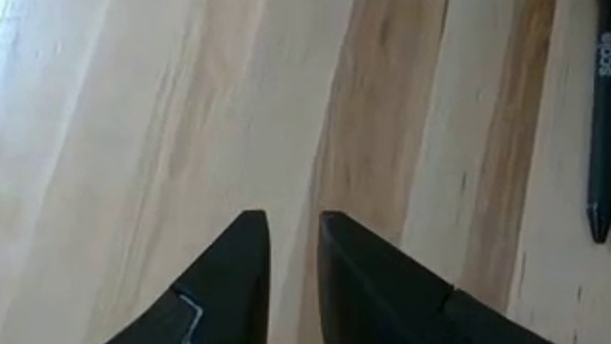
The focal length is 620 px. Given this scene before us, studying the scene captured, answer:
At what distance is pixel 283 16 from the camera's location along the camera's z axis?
0.30 m

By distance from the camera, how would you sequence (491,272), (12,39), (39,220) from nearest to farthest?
1. (491,272)
2. (39,220)
3. (12,39)

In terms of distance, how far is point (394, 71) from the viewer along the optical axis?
0.28 m

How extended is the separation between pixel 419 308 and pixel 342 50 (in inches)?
8.98

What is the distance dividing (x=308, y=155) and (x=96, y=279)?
0.380ft

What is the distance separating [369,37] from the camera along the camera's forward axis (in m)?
0.29

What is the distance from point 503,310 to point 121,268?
0.17 m

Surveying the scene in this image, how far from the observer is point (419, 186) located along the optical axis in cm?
26.5

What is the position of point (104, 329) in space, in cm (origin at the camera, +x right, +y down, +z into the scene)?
(-9.3, 7.2, 28.0)

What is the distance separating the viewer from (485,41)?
0.898 ft

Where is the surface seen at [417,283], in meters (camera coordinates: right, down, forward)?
(0.014, 0.014, 0.079)

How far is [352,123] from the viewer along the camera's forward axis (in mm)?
279

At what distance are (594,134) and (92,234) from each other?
0.22 metres

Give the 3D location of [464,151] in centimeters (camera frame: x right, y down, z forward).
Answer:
(6.5, -0.9, 26.4)

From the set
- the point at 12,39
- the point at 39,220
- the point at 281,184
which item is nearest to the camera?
the point at 281,184

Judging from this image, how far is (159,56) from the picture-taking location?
312 mm

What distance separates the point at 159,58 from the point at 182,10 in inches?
1.12

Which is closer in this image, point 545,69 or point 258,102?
point 545,69

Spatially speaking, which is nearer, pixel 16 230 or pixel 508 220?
pixel 508 220

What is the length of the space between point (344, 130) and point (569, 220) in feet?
0.32

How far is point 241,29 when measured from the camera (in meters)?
0.30

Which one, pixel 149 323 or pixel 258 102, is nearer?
pixel 149 323

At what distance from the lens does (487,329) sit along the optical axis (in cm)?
6.8
